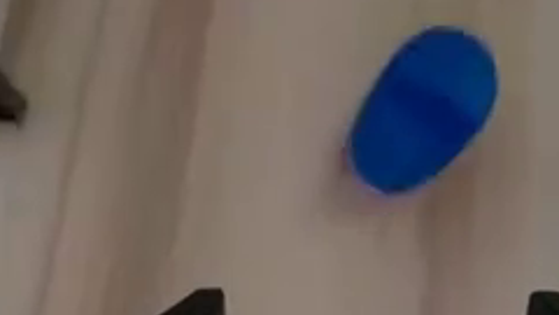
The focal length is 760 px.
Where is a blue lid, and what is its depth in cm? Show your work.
Location: (432, 101)
Opposite edges: (375, 185), (473, 37)
Apparent size = √((473 - 375)² + (185 - 37)²) = 178 px
True size ≈ 6.3 cm
Depth = focal length × true size / apparent size = 760 × 6.3 / 178 = 26.9 cm
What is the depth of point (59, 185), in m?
0.328
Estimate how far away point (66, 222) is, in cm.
32.6
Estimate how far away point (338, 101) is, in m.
0.352
